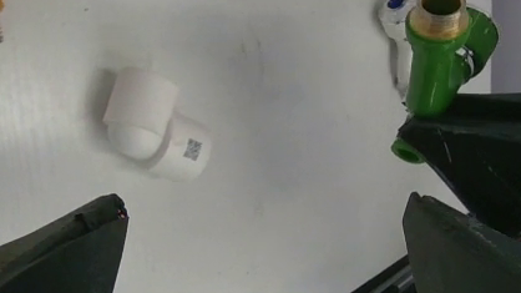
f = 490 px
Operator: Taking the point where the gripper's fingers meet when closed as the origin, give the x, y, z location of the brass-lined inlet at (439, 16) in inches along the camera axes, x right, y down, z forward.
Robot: (2.8, -2.8, 2.1)
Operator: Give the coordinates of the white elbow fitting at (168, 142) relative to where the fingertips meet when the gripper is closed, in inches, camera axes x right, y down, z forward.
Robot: (-2.0, -0.8, 4.2)
